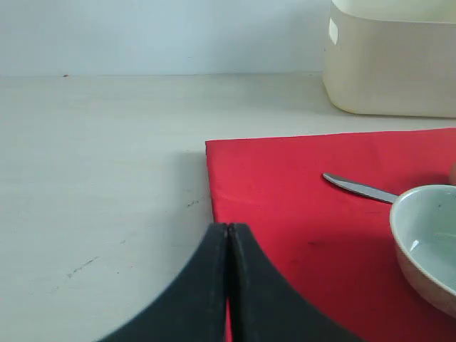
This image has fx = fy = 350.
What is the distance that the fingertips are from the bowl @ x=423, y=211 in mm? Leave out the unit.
248

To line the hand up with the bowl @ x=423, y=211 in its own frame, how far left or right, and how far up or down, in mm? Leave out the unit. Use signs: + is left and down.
(-167, 80)

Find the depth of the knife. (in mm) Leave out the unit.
361

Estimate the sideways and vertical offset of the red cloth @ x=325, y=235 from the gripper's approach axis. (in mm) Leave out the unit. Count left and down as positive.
(-88, 110)

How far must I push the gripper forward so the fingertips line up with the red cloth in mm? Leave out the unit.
175

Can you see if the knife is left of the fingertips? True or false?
false

